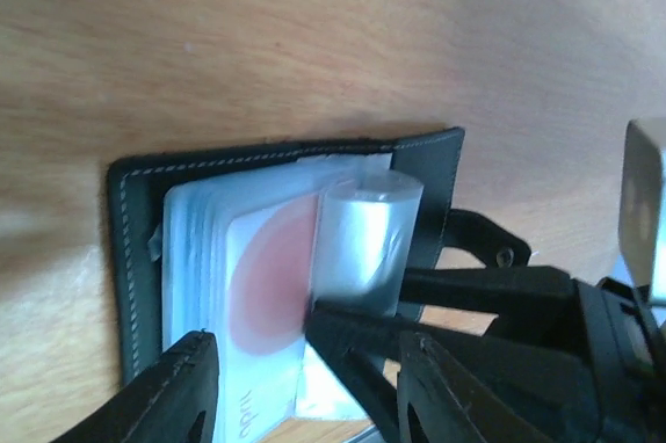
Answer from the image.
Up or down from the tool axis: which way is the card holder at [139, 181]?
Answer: up
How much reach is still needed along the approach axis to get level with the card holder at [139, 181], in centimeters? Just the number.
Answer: 2.5
